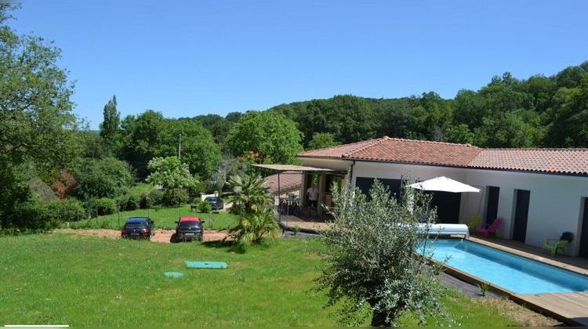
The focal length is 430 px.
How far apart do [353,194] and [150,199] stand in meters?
40.9

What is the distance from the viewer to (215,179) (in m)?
54.2

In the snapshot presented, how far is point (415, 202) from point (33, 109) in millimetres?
25377

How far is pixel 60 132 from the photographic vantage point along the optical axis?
25.1 metres

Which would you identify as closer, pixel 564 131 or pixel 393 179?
pixel 393 179

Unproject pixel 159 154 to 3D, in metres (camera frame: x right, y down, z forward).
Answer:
(-20.98, -1.53, 67.25)

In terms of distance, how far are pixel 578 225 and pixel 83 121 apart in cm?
2674

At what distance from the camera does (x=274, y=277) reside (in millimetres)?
12328

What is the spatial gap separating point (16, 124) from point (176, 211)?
18102mm

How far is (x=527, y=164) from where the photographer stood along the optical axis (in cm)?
1955

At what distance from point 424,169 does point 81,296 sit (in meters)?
17.7

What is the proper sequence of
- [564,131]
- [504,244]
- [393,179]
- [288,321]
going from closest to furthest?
[288,321], [504,244], [393,179], [564,131]

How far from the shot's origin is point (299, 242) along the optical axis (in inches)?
724

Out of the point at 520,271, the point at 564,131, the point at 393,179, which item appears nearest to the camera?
the point at 520,271

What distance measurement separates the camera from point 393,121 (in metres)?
78.1

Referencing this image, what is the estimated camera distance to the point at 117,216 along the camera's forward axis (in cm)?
3669

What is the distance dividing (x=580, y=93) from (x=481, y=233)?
29.0 meters

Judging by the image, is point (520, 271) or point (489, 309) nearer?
point (489, 309)

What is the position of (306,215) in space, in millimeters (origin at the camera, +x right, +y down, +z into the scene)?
(709, 2995, 25141)

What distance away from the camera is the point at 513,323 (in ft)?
27.4

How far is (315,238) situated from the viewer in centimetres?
1920

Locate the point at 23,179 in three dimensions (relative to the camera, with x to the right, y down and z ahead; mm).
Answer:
(-19432, 1100, 31016)

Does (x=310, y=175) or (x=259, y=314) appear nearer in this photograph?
(x=259, y=314)
